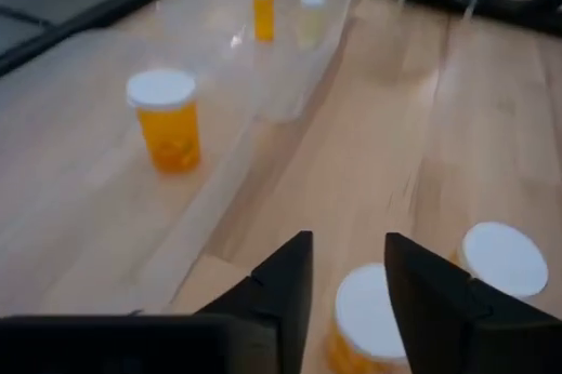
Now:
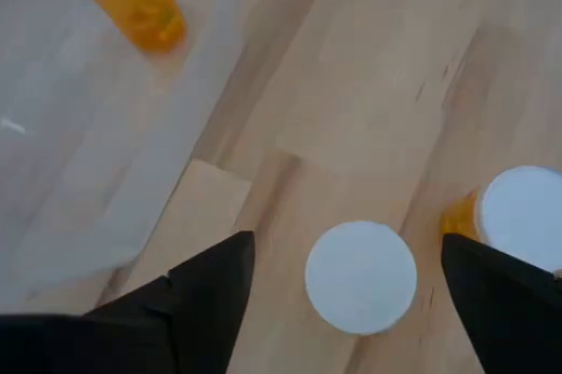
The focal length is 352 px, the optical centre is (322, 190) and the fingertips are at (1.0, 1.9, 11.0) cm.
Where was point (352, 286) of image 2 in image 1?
[375, 317]
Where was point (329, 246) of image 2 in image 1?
[353, 287]
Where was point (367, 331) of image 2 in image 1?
[387, 355]
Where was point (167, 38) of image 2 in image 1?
[188, 162]
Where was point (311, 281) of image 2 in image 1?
[342, 315]
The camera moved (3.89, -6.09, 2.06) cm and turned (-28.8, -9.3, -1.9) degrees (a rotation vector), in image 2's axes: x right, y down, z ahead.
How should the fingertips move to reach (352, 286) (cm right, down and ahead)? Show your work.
In image 1: (375, 317)
Lens distortion: small
Without the rotation = (375, 317) rotated by (28.8, 9.3, 1.9) degrees = (431, 138)
Shift in y = 138 - 286 = -148 px
Pixels from centre = 138 - 190 = -52 px
Depth = (focal length * move down - pixels from centre * move ahead) / shift = (352 * (-6.09) - (-52) * 2.06) / (-148) = (-2143.68 - (-107.12)) / (-148) = -2036.56 / (-148) = 13.8 cm
Right of the camera = (x - centre x) * depth / focal length = (352 - 322) * 13.8 / 352 = 1.2 cm
Down from the camera = (y - centre y) * depth / focal length = (286 - 190) * 13.8 / 352 = 3.8 cm
From the fingertips = (right, down, depth) - fingertips = (1.2, 3.8, 13.8) - (1.0, 1.9, 11.0) = (0.2, 1.9, 2.8) cm
Between the fingers? no
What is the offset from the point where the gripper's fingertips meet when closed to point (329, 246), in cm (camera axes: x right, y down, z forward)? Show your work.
In image 1: (353, 287)
Lens distortion: small
Without the rotation = (353, 287) rotated by (28.8, 9.3, 1.9) degrees = (412, 108)
Shift in y = 108 - 246 = -138 px
Pixels from centre = 108 - 190 = -82 px
Depth = (focal length * move down - pixels from centre * move ahead) / shift = (352 * (-6.09) - (-82) * 2.06) / (-138) = (-2143.68 - (-168.92)) / (-138) = -1974.76 / (-138) = 14.3 cm
Right of the camera = (x - centre x) * depth / focal length = (329 - 322) * 14.3 / 352 = 0.3 cm
Down from the camera = (y - centre y) * depth / focal length = (246 - 190) * 14.3 / 352 = 2.3 cm
From the fingertips = (right, down, depth) - fingertips = (0.3, 2.3, 14.3) - (1.0, 1.9, 11.0) = (-0.7, 0.4, 3.3) cm
Between the fingers? no
